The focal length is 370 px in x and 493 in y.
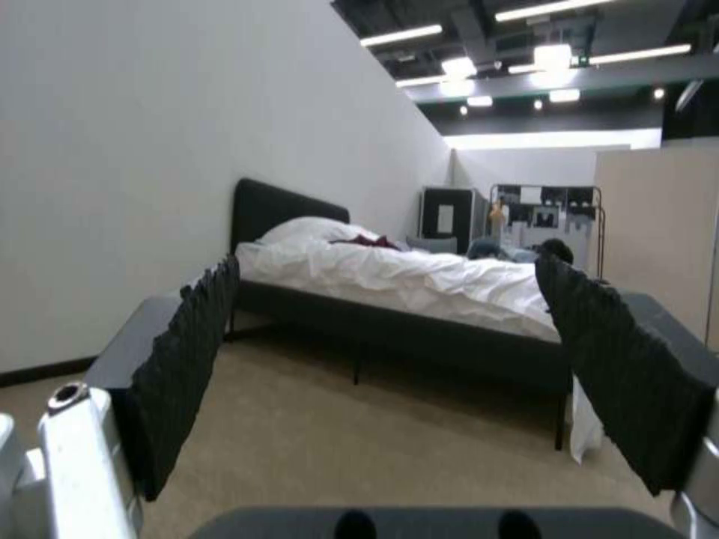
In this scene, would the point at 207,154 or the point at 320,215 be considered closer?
the point at 207,154

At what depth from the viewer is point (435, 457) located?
1.31 m

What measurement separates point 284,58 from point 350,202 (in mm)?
1285

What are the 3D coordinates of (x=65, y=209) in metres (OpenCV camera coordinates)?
(-1.294, -0.175, 1.587)

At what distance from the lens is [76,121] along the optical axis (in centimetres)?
160.0

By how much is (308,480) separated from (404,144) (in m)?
4.11

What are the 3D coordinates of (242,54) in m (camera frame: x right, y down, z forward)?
(-0.776, -1.020, 2.378)

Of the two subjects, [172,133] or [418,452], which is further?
[172,133]

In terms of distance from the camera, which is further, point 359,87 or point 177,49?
point 359,87

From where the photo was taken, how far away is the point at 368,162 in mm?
4003

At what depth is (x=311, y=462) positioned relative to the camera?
1.21 metres

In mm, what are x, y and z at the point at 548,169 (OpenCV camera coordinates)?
(3229, -1215, 6313)

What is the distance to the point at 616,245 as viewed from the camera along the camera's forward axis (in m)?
4.79

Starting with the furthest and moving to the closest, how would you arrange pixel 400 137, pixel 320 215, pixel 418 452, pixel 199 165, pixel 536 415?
pixel 400 137 → pixel 320 215 → pixel 199 165 → pixel 536 415 → pixel 418 452

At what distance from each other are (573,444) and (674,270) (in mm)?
4453

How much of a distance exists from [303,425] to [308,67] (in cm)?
229.7

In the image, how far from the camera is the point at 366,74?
3825mm

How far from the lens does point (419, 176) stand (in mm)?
5367

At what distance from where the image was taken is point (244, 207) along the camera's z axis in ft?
8.00

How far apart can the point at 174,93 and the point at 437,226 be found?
404.7 centimetres

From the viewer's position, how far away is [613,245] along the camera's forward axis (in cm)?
480.8

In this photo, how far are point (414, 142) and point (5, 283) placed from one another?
14.603 ft

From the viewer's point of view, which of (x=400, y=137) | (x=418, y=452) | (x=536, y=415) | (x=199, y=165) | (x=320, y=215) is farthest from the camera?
(x=400, y=137)
